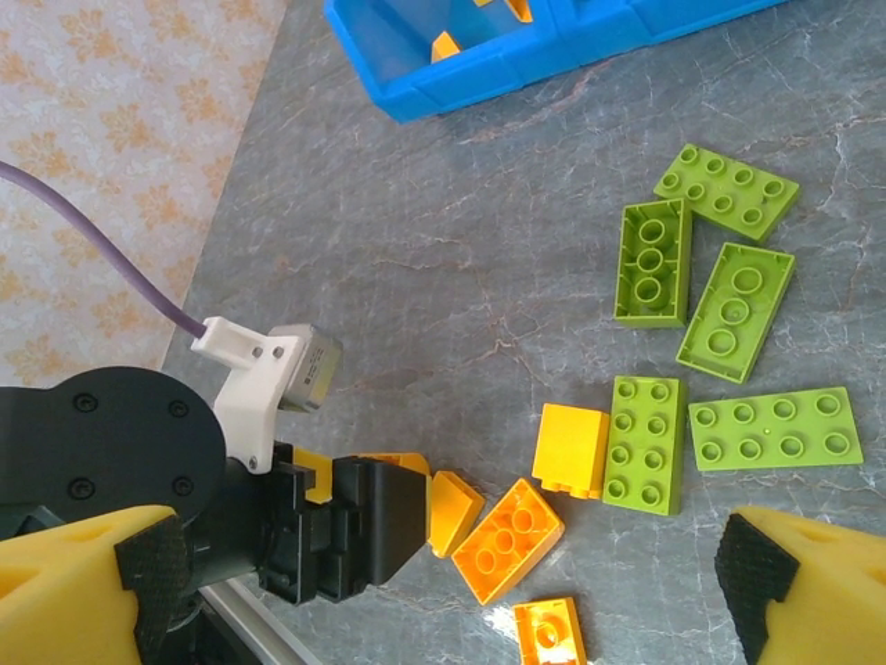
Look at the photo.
Question: For someone looking through this camera's viewfinder, is the green bricks at (651, 262) on their right or left?
Answer: right

Question: If the image were rotated by two quarter turns, would the green bricks at (651, 262) sit on the right or left?
Answer: left

